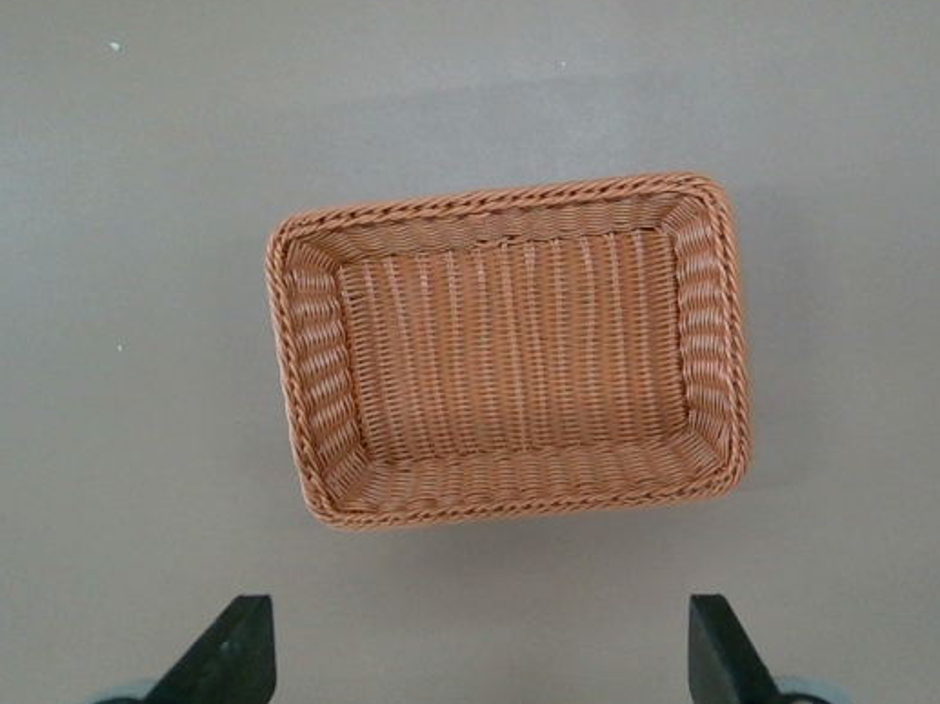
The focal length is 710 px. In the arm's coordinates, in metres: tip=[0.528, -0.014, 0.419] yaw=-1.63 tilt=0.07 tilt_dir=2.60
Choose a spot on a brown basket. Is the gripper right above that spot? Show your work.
Brown basket: at (519, 350)
Going straight down, the gripper lands at: (532, 343)
Gap right in the image ~ -0.011 m
Gap up in the image ~ -0.006 m
Image right, in the arm's axes = (cos(yaw), sin(yaw)) = (cos(-1.63), sin(-1.63)) = (-0.059, -0.998)
Image up, in the arm's axes = (-sin(yaw), cos(yaw)) = (0.998, -0.059)
Move = gap right * image right + gap up * image up = -0.011 * (-0.059, -0.998) + (-0.006) * (0.998, -0.059) = (-0.005, 0.011) m
Target = tip + move = (0.528, -0.014) + (-0.005, 0.011) = (0.523, -0.003) m
Length of the move = sqrt((-0.005)**2 + 0.011**2) = 0.012 m
Lined up (within 0.02 m)? 0.012 < 0.02, so yes
